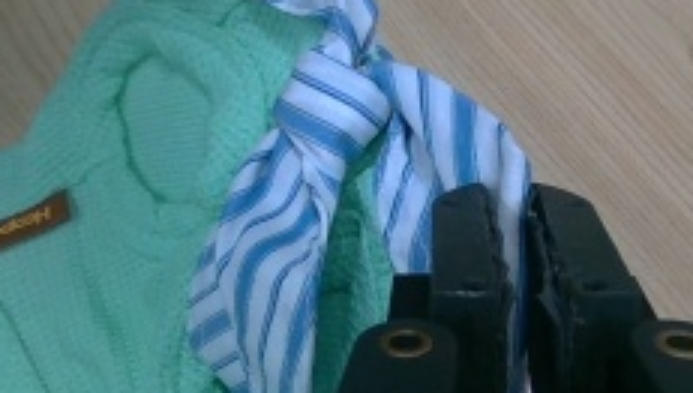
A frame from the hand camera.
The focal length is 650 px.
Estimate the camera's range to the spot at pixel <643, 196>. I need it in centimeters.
I'd estimate 18.5 centimeters.
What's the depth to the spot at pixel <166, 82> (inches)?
6.8 inches from the camera.
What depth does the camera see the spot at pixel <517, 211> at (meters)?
It's about 0.089 meters away.
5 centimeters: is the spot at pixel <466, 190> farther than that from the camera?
yes
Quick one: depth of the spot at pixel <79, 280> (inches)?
About 7.7 inches from the camera.
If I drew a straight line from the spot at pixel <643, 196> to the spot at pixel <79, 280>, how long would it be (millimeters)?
Best guess: 164 millimeters.
